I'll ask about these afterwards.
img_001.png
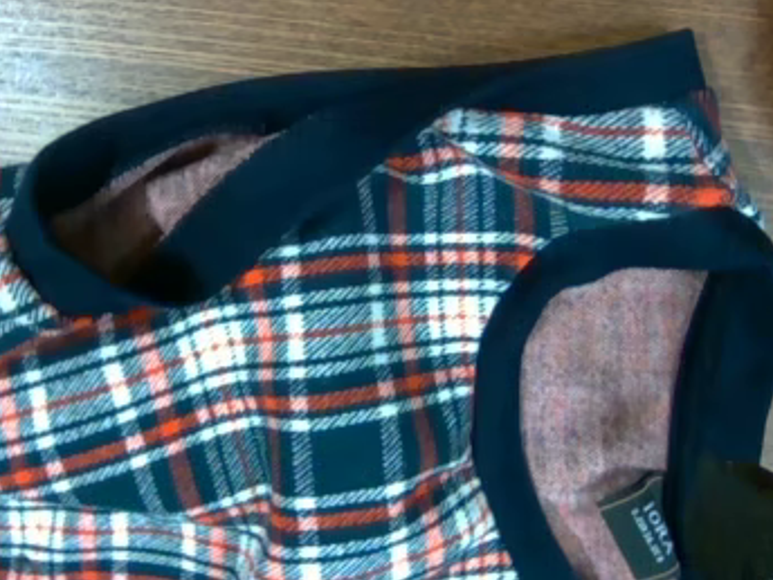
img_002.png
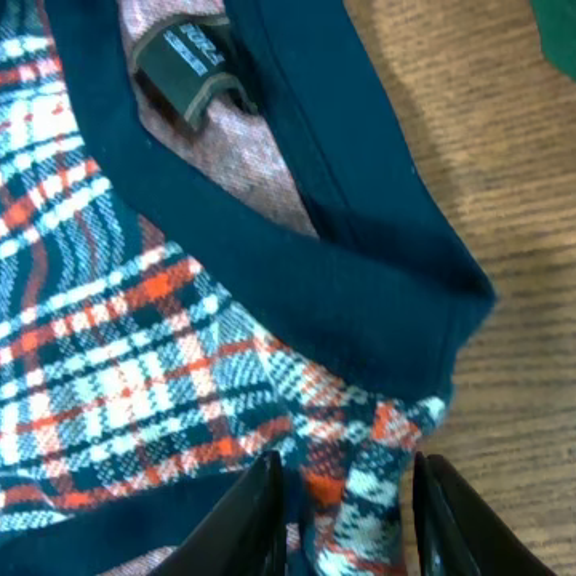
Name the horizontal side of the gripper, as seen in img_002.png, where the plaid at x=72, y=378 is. Left.
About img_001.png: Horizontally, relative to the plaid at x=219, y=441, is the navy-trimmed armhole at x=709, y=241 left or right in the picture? Right.
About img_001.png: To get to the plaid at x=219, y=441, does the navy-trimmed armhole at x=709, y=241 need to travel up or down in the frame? Down.
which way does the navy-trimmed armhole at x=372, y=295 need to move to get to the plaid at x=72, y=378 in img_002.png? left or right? Left.
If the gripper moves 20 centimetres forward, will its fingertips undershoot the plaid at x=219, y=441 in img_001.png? Nope.
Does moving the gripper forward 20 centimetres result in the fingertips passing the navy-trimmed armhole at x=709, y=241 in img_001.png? Yep.
